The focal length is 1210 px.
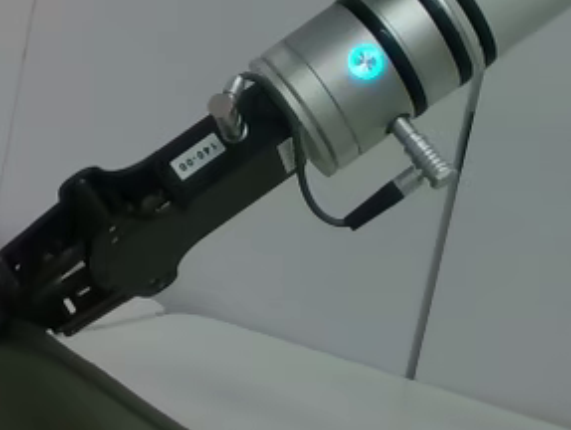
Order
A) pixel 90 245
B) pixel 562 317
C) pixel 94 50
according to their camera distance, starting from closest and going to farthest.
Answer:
1. pixel 90 245
2. pixel 562 317
3. pixel 94 50

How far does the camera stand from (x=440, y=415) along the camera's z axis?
793 millimetres

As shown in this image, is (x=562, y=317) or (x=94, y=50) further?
(x=94, y=50)

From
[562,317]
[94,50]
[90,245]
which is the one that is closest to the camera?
[90,245]

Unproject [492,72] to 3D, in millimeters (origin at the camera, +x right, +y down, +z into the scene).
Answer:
(145, -100, 848)

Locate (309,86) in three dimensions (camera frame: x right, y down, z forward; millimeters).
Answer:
(9, -50, 473)

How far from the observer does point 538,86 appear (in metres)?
0.835

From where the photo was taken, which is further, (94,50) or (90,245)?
(94,50)

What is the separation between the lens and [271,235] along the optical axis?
91.8cm

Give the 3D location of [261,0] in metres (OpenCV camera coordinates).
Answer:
(-0.018, -0.162, 0.909)

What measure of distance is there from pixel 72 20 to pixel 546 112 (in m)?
0.386

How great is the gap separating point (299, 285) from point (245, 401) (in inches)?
7.44

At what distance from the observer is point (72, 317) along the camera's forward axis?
49.7 cm

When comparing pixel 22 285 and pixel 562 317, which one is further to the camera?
pixel 562 317

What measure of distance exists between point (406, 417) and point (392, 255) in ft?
0.485

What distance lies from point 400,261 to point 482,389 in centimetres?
10.6

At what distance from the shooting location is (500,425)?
80.0 cm

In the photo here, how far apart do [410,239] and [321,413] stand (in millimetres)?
181

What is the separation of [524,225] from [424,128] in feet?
0.325

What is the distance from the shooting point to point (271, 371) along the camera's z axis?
2.673 ft

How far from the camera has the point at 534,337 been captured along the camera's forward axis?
0.841 metres

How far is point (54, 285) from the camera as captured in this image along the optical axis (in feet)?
1.587

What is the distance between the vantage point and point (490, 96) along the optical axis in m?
0.849
